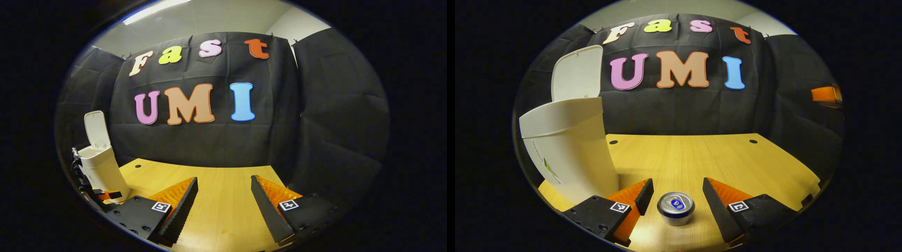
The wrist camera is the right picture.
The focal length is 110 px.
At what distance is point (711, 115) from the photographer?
0.747 metres

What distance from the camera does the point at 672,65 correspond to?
0.629 metres

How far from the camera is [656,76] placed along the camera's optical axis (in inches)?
26.07

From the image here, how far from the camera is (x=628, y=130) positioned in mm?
810

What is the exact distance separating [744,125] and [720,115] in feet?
0.700

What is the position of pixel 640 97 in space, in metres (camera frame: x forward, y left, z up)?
(0.718, 0.271, 0.232)

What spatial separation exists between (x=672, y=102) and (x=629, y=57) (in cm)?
51.9

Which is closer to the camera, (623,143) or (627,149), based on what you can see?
(627,149)

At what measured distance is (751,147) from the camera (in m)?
0.502

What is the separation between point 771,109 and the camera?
0.562 meters

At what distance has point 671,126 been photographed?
79.3 cm

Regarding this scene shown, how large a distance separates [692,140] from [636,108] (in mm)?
460

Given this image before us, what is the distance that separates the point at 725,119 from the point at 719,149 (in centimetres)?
33.7

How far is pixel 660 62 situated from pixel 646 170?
72.0cm

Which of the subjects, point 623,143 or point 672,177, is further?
point 623,143

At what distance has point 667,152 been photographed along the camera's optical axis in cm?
49.8

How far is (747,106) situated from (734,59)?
0.399 metres

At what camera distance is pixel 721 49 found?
55.0cm

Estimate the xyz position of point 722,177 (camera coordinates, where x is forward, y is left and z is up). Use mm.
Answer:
(309, -145, -189)

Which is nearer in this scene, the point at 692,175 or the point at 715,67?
the point at 692,175

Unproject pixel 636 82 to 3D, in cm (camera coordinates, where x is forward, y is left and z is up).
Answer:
(67.8, 29.8, 35.1)

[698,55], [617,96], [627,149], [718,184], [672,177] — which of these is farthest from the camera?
[617,96]

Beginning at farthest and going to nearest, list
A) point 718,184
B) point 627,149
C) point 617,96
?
1. point 617,96
2. point 627,149
3. point 718,184
